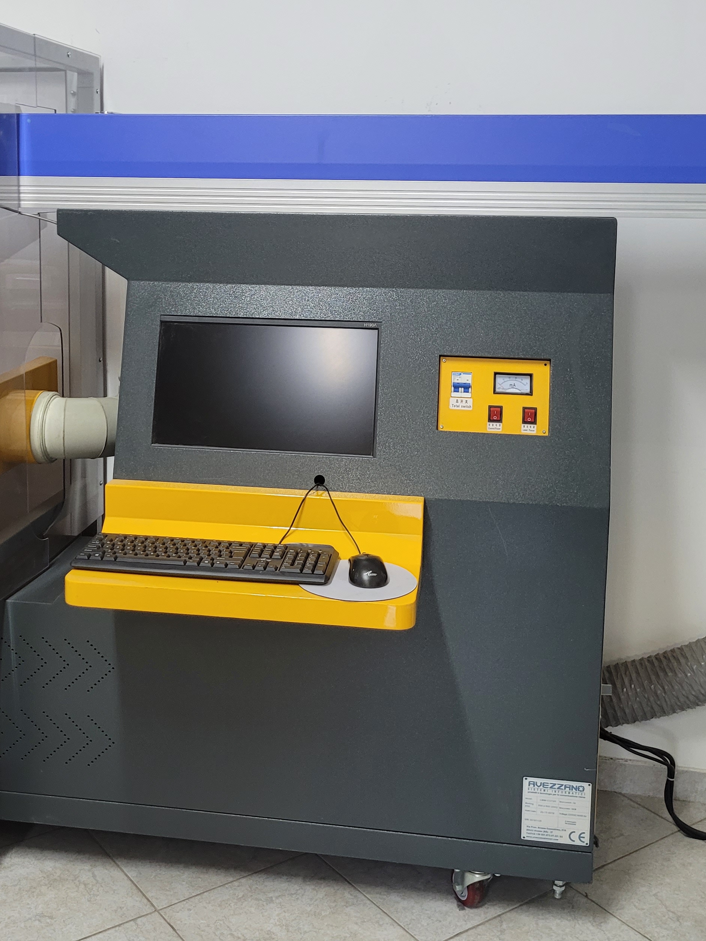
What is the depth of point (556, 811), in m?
2.047
